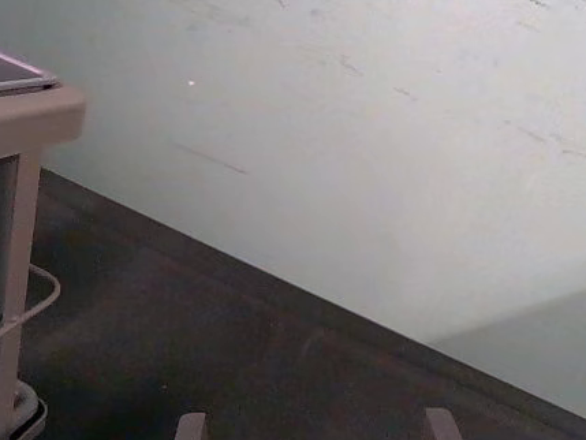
Depth to pixel (310, 38), please. Give it in cm.
64.9 cm

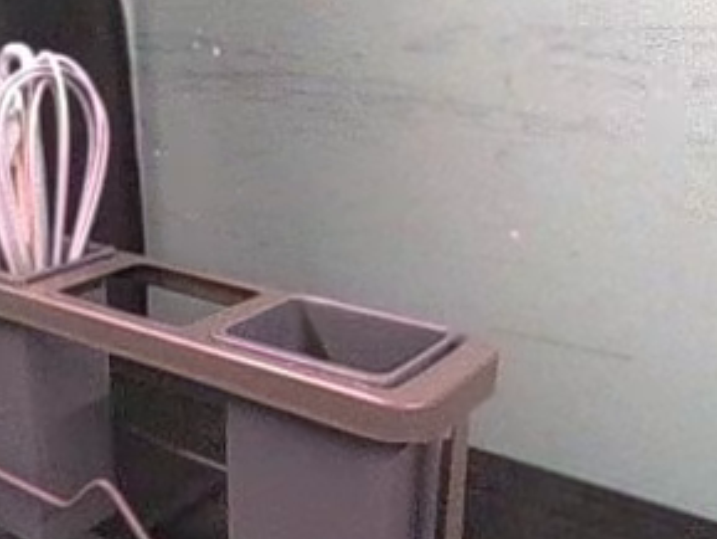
Depth to pixel (95, 130), please. Give it in cm.
36.5 cm

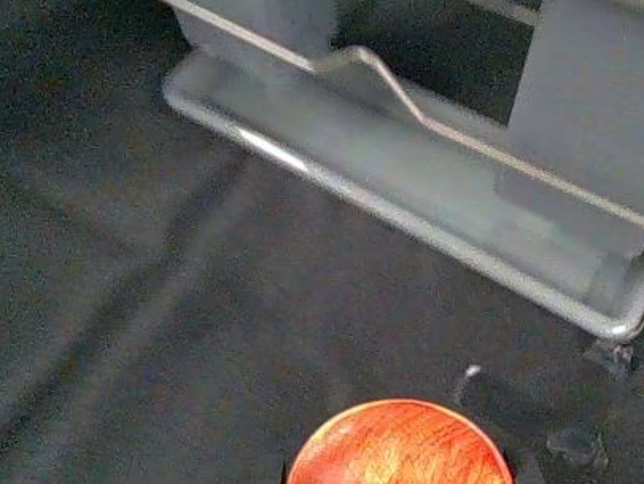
Depth to pixel (473, 414), please. Give it in cm.
24.8 cm

